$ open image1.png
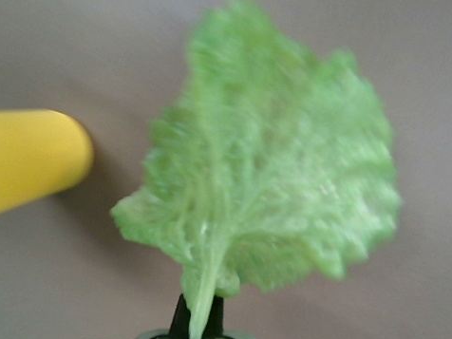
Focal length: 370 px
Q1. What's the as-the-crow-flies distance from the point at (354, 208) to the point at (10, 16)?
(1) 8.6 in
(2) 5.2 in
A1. 1

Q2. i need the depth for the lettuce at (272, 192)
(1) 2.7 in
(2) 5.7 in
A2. 2

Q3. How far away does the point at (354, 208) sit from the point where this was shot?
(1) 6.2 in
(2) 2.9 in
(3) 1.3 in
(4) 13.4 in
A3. 1

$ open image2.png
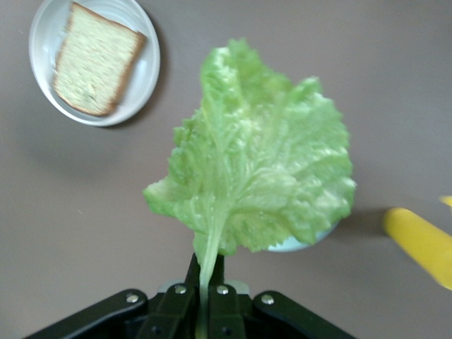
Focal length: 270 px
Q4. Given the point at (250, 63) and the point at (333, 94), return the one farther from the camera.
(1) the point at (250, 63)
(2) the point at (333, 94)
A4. 2

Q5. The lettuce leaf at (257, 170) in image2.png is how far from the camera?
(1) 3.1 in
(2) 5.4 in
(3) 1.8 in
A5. 2

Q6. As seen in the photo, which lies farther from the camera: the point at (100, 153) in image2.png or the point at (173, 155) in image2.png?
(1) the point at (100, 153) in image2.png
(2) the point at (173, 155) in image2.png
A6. 1

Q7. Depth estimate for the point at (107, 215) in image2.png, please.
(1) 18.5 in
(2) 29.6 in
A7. 1

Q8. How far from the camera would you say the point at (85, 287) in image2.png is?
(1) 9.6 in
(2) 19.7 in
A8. 2

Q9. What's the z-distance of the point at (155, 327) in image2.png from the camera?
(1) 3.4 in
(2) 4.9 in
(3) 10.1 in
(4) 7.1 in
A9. 1

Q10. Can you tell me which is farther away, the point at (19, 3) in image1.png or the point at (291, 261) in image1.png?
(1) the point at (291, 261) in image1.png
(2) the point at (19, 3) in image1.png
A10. 2

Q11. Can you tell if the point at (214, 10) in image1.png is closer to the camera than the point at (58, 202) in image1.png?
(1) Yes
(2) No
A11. 1

